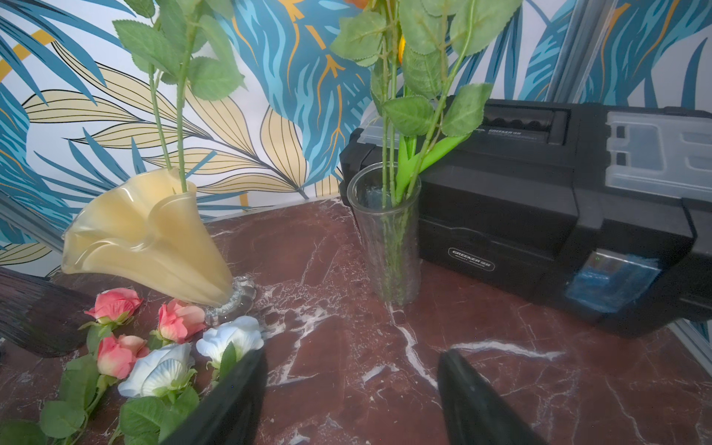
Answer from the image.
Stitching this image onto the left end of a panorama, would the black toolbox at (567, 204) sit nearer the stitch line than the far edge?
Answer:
Yes.
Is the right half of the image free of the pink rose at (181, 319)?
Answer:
Yes.
